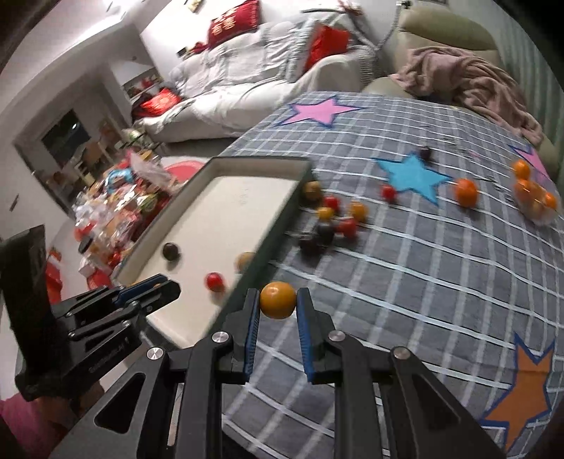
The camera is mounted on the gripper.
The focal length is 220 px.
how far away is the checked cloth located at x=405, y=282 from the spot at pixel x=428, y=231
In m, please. Estimated: 0.075 meters.
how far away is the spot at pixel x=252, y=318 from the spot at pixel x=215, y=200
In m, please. Estimated: 0.286 meters.
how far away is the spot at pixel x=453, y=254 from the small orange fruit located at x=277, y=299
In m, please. Estimated: 0.206 meters.
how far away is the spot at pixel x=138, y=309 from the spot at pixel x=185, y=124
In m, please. Estimated: 2.003 meters.
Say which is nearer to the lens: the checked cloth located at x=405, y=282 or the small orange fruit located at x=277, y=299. The small orange fruit is closest.
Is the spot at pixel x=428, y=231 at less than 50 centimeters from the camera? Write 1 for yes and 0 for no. 1
